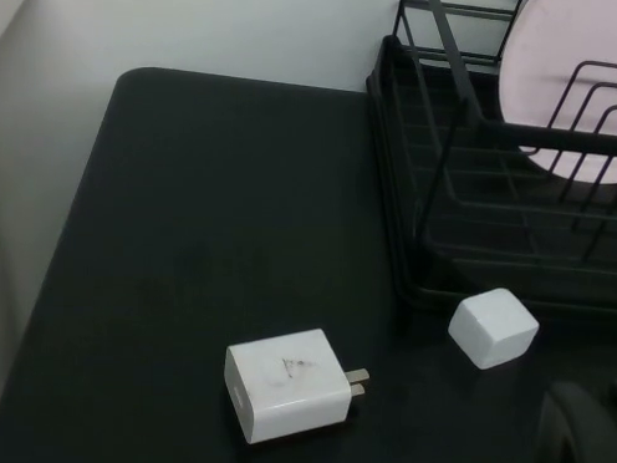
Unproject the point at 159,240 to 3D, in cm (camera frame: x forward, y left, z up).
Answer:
(48.4, 9.6, -0.6)

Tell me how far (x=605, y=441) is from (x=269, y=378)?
11.38 inches

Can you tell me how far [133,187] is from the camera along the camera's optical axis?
0.53 metres

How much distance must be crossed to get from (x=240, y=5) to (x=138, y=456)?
0.45m

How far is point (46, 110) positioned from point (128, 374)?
428mm

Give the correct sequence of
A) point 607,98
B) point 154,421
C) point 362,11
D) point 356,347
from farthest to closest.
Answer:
1. point 362,11
2. point 607,98
3. point 356,347
4. point 154,421

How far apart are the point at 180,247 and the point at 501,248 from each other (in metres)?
0.21

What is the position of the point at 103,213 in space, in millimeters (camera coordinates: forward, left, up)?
(498, 135, 12)

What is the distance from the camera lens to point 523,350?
442 mm

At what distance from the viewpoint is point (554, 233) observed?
53.0 centimetres

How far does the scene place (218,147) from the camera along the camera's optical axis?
584 millimetres

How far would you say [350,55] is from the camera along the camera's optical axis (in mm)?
715

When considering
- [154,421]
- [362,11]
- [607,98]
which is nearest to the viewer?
[154,421]

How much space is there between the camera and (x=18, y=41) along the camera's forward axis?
697mm

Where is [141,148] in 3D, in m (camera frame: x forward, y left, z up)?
(0.568, 0.126, 0.062)

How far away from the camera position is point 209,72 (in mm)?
720

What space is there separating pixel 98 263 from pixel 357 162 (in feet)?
0.75

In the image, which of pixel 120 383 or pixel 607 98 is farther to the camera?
pixel 607 98

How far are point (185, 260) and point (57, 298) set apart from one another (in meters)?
0.08

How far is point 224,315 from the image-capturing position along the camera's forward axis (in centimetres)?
43.8

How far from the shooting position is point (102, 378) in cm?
38.9

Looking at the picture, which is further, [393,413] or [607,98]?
[607,98]
